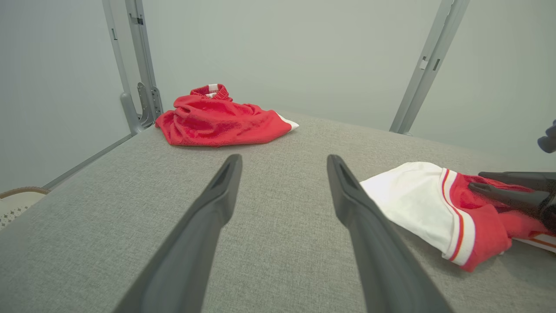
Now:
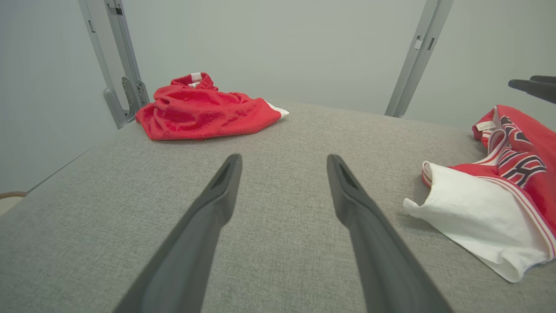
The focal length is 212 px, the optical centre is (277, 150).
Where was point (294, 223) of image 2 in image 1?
[302, 229]
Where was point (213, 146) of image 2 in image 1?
[227, 153]
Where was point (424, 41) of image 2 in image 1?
[430, 61]
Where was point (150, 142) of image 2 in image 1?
[169, 147]
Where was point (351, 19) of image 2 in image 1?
[360, 39]
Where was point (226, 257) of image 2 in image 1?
[240, 256]
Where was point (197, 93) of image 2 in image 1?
[215, 103]
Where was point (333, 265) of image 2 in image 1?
[338, 269]
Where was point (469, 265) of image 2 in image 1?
[465, 276]
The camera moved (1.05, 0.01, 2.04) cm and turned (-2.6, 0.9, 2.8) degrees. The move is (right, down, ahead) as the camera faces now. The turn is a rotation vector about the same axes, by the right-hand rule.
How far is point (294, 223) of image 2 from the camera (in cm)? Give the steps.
In image 1: (302, 229)
Lens distortion: small
Corrected for the turn = (302, 229) rotated by (2.6, -0.9, -2.8) degrees = (302, 217)
Parallax in x = 302 − 294 = 8 px, too small to triangulate
Depth by eye ≈ 20.7 cm
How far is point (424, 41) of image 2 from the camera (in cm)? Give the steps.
In image 1: (430, 61)
Lens distortion: small
Corrected for the turn = (430, 61) rotated by (2.6, -0.9, -2.8) degrees = (423, 43)
Parallax in y = 43 − 41 = 2 px, too small to triangulate
Depth by eye ≈ 53.1 cm
